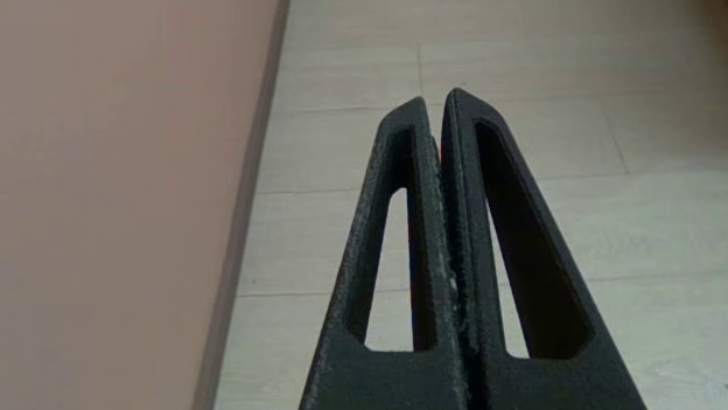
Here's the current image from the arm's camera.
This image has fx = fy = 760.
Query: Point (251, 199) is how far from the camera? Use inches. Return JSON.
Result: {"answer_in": 45.2}
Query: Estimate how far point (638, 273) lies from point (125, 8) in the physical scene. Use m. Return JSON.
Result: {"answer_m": 0.706}
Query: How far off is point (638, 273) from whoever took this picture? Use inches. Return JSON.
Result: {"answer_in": 38.7}
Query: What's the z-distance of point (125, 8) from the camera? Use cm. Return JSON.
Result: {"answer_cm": 70.2}
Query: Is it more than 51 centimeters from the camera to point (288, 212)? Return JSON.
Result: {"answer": true}
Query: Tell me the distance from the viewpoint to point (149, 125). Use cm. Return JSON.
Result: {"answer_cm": 76.2}
